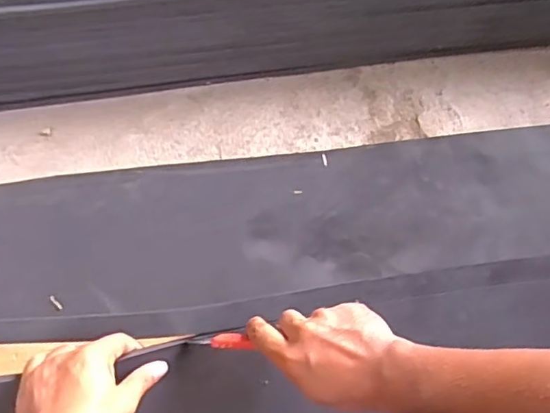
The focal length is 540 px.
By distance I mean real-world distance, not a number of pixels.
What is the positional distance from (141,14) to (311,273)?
487 millimetres

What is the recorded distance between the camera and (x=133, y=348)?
1.827 feet

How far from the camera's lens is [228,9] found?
2.823 ft

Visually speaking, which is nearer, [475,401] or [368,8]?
[475,401]

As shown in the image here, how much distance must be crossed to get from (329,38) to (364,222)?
339mm

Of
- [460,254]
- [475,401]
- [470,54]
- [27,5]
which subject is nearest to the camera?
[475,401]

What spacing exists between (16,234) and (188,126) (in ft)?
1.02

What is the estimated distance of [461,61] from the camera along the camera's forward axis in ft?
3.09

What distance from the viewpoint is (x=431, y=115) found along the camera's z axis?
2.937ft

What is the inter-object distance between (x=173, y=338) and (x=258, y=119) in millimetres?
473

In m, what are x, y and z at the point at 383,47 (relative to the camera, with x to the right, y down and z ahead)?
(0.197, -0.283, 0.927)

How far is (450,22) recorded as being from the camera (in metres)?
0.90

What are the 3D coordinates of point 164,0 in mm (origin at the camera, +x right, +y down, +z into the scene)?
(-165, -319, 844)

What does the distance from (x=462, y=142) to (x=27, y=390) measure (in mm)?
655

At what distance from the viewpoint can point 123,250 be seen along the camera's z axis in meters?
0.81

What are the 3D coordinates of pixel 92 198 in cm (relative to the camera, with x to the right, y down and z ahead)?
(-27.1, -1.4, 85.5)

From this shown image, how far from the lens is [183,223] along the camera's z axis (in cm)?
81.0

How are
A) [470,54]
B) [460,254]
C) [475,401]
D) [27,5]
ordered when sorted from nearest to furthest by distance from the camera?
1. [475,401]
2. [460,254]
3. [27,5]
4. [470,54]

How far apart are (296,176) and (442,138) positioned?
0.795 feet

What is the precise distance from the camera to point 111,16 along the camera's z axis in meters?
0.87

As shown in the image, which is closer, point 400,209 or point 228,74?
point 400,209

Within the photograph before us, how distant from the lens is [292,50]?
36.63 inches

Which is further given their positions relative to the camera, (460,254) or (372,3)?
(372,3)
